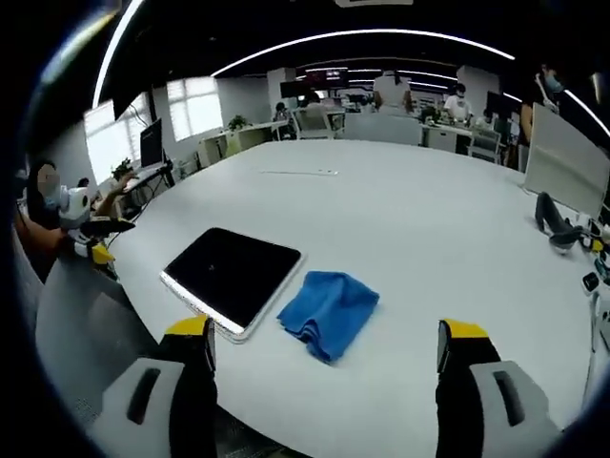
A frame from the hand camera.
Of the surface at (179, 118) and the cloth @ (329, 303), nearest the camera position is the cloth @ (329, 303).
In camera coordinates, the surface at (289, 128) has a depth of 395.5 centimetres.
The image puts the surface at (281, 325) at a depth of 20.8 centimetres.
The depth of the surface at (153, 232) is 41.7 centimetres.
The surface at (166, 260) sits 31.5 centimetres from the camera.
